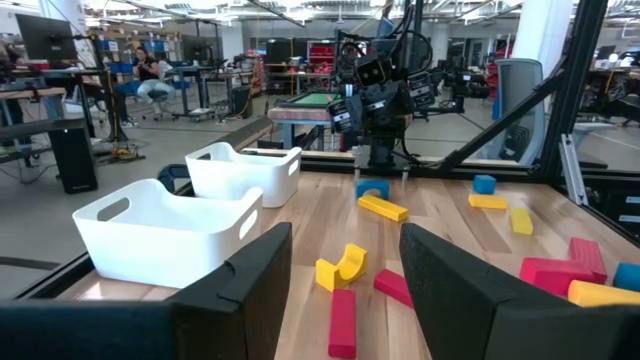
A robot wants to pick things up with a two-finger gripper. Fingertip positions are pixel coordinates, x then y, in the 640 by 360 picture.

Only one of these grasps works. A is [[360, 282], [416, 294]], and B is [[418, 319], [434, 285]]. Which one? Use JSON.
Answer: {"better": "A", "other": "misses"}

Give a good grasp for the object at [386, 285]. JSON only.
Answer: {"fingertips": [[381, 298], [403, 279]]}

